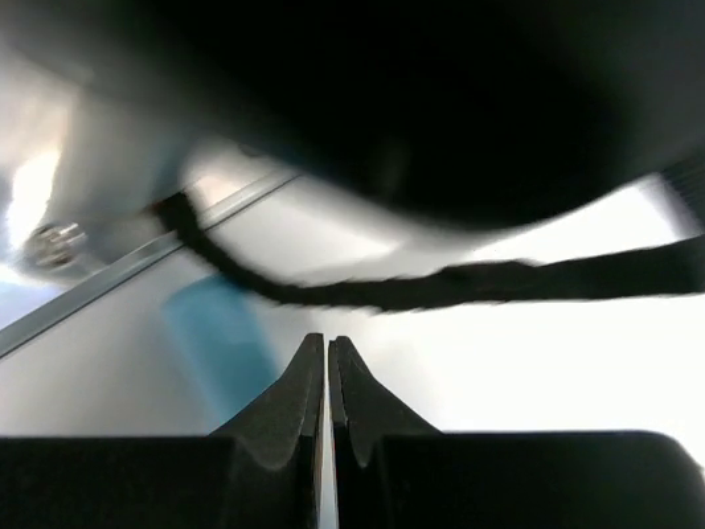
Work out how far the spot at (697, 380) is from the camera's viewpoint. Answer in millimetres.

approx. 305 mm

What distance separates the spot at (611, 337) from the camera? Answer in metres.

approx. 0.265 m

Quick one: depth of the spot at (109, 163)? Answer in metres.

approx. 0.109 m

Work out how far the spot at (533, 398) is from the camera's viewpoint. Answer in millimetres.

approx. 227 mm

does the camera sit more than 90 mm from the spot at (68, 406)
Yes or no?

yes

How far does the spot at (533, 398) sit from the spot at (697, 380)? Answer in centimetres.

approx. 14.5 cm

